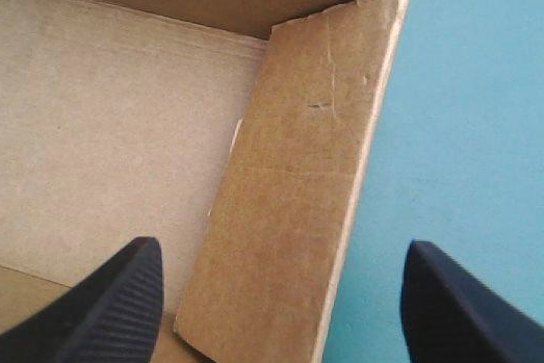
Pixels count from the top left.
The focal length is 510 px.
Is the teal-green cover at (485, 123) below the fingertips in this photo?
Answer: no
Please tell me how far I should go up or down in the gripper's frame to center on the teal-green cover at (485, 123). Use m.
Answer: down: 0.029 metres
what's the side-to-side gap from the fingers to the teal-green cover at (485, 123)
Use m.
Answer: right: 0.125 metres
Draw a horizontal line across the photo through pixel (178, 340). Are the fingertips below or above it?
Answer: above
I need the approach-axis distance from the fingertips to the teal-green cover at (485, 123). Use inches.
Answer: 7.7 inches
